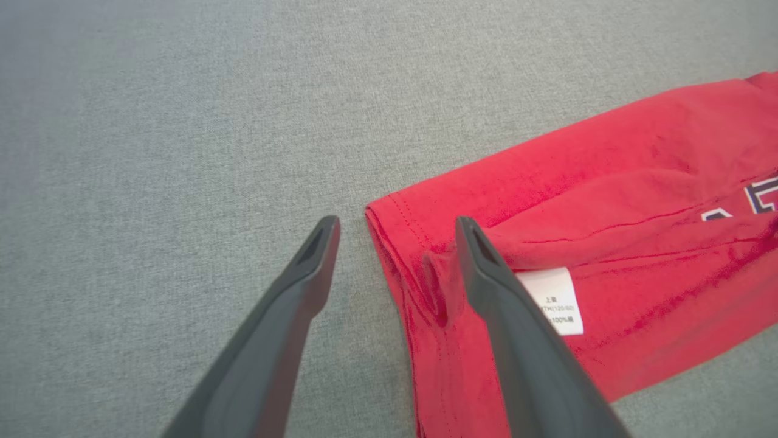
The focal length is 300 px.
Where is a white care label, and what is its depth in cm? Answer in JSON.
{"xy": [547, 283], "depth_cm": 14.2}
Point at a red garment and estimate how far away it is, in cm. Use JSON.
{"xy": [587, 201], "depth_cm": 15.7}
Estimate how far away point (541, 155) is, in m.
0.17
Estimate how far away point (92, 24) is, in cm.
22.1
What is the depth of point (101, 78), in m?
0.20
